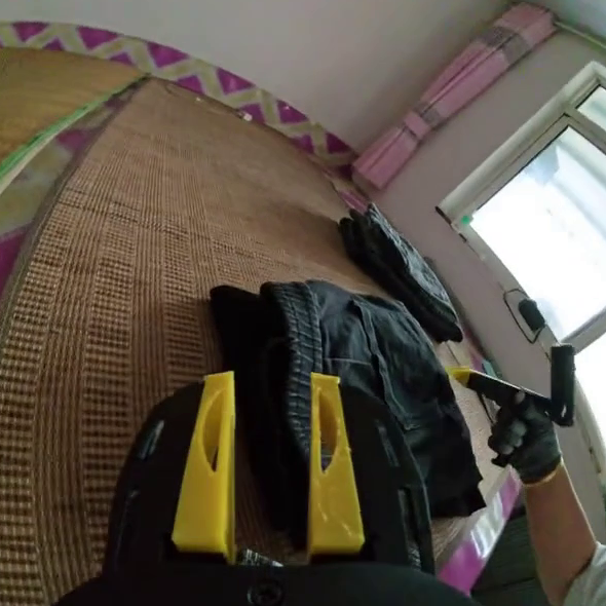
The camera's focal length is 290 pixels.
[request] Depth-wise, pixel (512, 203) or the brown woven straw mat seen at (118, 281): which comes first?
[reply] brown woven straw mat seen at (118, 281)
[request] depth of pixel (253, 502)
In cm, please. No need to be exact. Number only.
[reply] 18
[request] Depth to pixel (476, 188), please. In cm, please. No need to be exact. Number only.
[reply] 166
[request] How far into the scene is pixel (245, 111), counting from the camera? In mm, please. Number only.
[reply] 1654
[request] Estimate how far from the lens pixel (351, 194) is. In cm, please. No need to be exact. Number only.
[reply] 165
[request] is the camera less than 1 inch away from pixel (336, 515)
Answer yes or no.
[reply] No
